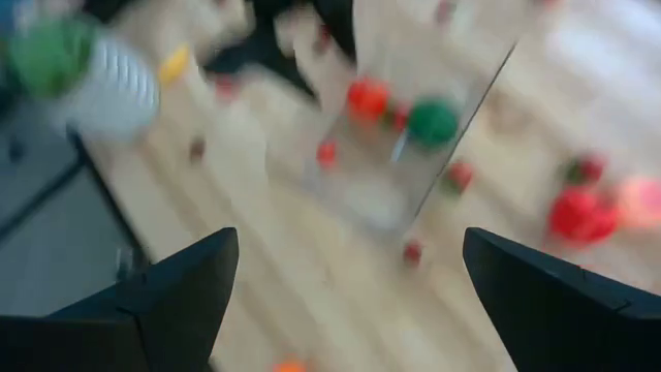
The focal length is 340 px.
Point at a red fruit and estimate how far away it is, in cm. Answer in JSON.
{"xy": [368, 94], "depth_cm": 40.1}
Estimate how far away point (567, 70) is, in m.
0.41
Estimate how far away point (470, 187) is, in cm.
40.5
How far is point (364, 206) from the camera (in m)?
0.43
